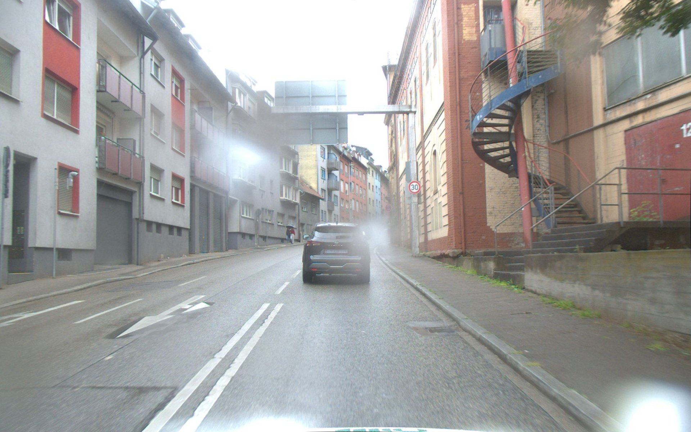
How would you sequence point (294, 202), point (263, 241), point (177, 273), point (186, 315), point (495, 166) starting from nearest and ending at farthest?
point (186, 315) < point (495, 166) < point (177, 273) < point (263, 241) < point (294, 202)

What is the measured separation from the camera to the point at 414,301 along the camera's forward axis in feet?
41.8

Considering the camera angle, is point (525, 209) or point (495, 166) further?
point (495, 166)

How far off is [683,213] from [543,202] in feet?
11.5

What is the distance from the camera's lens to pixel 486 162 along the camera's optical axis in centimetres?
1862

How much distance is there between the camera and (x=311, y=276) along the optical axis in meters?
14.7

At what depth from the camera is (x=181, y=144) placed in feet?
109

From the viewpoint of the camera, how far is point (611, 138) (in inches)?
657

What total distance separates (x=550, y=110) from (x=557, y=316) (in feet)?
39.9

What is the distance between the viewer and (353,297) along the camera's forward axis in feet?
44.1

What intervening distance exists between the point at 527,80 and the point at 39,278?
15172 mm

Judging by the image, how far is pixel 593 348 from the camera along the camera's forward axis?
6.83 metres

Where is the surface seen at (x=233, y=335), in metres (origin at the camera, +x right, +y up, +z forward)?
(-1.73, -1.73, 8.59)

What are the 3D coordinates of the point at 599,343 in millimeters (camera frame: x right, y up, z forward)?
(3009, -1512, 7037)

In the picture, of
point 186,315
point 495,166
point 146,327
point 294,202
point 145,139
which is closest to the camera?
point 146,327

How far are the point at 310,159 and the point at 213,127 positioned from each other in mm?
37267

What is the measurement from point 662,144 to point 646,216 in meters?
1.84

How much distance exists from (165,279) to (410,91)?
19.0 m

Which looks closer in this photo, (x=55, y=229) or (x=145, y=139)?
(x=55, y=229)

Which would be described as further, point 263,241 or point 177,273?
point 263,241

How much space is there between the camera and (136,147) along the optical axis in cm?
2571

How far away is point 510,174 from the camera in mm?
18817

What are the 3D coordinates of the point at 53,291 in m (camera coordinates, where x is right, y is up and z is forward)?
(-7.76, -1.97, 15.15)
